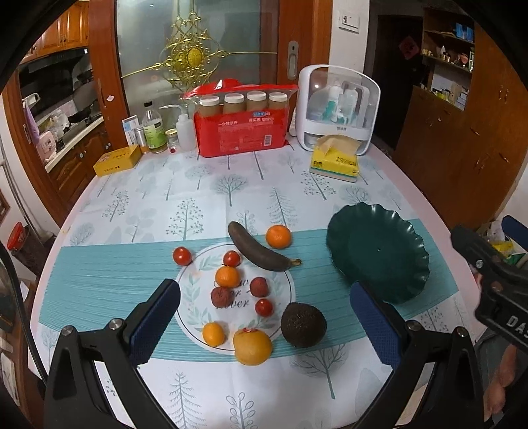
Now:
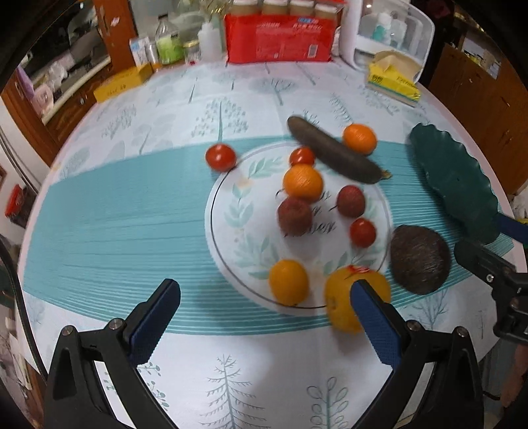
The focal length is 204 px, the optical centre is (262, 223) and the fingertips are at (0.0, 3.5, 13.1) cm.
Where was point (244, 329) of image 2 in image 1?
[190, 358]
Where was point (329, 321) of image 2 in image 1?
[236, 358]
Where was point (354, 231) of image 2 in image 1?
[257, 306]
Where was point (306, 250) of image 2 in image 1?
[228, 317]
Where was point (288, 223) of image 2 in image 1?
[215, 301]
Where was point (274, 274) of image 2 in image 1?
[204, 329]
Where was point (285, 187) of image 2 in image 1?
[216, 279]
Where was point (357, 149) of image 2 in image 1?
[274, 246]
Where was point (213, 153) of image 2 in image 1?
[177, 253]
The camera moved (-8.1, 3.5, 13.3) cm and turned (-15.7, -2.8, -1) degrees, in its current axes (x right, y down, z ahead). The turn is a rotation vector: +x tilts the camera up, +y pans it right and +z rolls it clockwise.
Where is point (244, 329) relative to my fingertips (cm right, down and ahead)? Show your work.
In image 1: (190, 358)
Lens distortion: too large to triangulate
Depth: about 15.4 cm
Right of the camera: about -1.5 cm
Down from the camera: about 8.9 cm
Offset = (right, down, depth) - fingertips = (-1.5, 8.9, 15.4) - (0.0, 3.5, 13.1) = (-1.5, 5.4, 2.3) cm
Between the fingers? no
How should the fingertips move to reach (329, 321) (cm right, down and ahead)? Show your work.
In image 1: (236, 358)
Lens distortion: too large to triangulate
Depth: about 15.5 cm
Right of the camera: about 5.8 cm
Down from the camera: about 8.5 cm
Offset = (right, down, depth) - fingertips = (5.8, 8.5, 15.5) - (0.0, 3.5, 13.1) = (5.8, 5.0, 2.4) cm
Between the fingers? no
